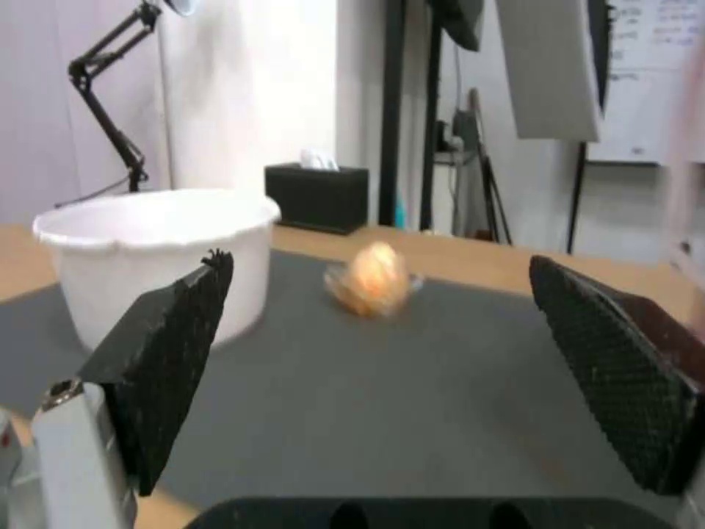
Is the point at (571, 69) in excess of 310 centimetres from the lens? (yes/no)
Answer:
No.
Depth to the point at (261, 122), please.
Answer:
I'd estimate 92.1 centimetres.
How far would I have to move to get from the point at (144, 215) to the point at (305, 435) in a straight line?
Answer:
Around 34.4 centimetres, point to point.
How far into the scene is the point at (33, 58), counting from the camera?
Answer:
It's roughly 111.5 centimetres from the lens.
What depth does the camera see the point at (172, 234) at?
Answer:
About 49.1 centimetres.
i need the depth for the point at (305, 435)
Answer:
Somewhere near 27.7 centimetres.
